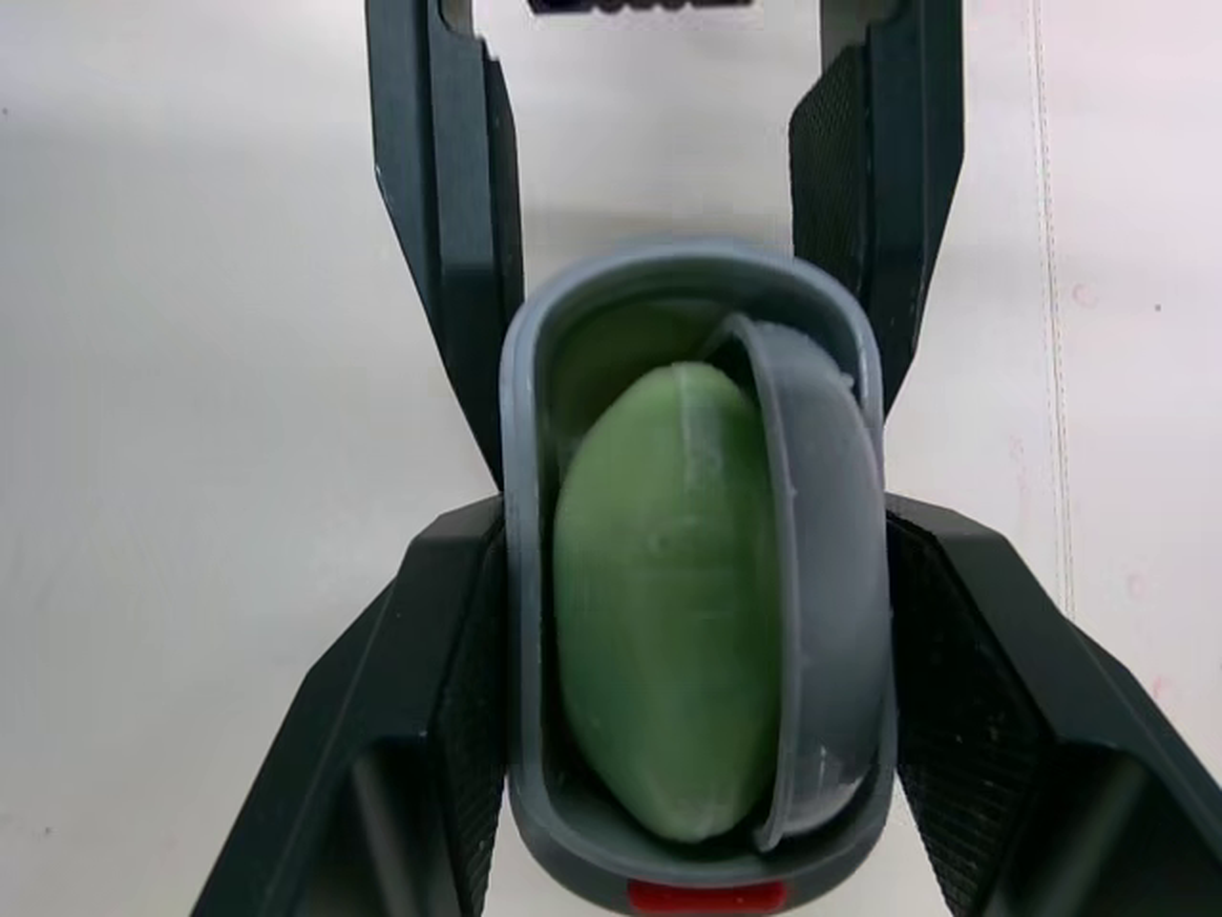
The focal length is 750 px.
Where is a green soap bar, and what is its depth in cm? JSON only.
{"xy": [669, 568], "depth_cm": 6.6}
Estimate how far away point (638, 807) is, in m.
0.071
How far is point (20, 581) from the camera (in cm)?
16.0
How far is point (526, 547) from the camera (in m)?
0.074
